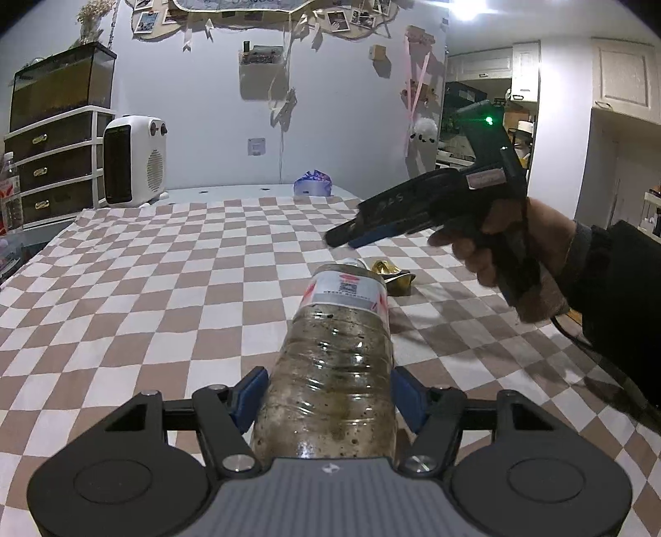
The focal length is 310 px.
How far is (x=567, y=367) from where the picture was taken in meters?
0.230

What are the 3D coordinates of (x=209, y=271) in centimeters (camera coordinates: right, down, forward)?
(-14.2, -3.7, 34.4)

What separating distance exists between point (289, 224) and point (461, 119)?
38.0cm

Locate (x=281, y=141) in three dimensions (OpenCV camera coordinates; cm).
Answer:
(-15.5, -51.3, 88.4)

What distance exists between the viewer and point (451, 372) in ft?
0.734

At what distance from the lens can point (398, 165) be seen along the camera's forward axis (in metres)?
1.033

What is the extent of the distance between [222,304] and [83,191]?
66.7 cm

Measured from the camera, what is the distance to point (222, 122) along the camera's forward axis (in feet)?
2.607

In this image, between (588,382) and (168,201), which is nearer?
(588,382)

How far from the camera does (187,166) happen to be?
0.829 meters

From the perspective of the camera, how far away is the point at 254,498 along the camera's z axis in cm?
4.9

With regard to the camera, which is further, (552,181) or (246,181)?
(552,181)

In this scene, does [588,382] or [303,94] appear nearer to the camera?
[588,382]

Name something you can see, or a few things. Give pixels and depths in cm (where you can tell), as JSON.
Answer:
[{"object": "dirty clear plastic bottle", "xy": [335, 372]}, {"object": "crumpled gold wrapper", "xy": [393, 275]}, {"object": "white fan heater", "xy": [132, 161], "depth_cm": 52.0}, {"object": "checkered tablecloth", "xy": [165, 289], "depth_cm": 29.5}, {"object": "water bottle", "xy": [10, 194]}]

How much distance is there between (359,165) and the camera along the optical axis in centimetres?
99.9

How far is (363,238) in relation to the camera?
224mm

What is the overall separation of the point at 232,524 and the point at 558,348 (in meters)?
0.338

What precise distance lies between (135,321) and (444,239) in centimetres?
27.2
